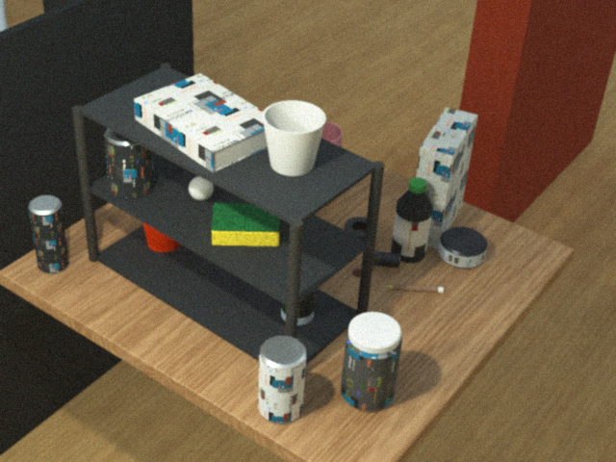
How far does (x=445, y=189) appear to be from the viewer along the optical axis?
170.9 cm

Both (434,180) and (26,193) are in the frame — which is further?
(26,193)

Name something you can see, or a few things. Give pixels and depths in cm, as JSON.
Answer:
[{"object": "ball", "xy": [200, 189], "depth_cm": 158.3}, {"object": "battery", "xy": [387, 259], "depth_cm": 172.6}]

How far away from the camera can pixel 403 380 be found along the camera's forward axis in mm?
1526

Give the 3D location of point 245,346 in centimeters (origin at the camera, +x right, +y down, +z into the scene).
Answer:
(-9.8, 18.4, 155.6)

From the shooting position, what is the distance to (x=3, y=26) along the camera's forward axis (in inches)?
104.85

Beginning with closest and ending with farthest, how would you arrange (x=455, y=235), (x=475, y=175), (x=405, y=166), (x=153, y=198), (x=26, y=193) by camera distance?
(x=153, y=198) → (x=455, y=235) → (x=26, y=193) → (x=475, y=175) → (x=405, y=166)

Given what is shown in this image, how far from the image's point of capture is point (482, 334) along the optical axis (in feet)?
5.305

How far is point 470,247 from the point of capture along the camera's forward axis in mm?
1741

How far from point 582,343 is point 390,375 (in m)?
1.286

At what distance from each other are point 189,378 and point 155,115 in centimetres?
40.3

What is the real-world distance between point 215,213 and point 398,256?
0.371 meters

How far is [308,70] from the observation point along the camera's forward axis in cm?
366.4

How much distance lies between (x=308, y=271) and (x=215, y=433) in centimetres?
91.2

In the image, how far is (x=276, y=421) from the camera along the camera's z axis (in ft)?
4.713

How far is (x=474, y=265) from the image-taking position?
1746 millimetres

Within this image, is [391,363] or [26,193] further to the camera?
[26,193]

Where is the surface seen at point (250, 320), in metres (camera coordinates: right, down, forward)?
(-0.093, 0.147, 1.604)
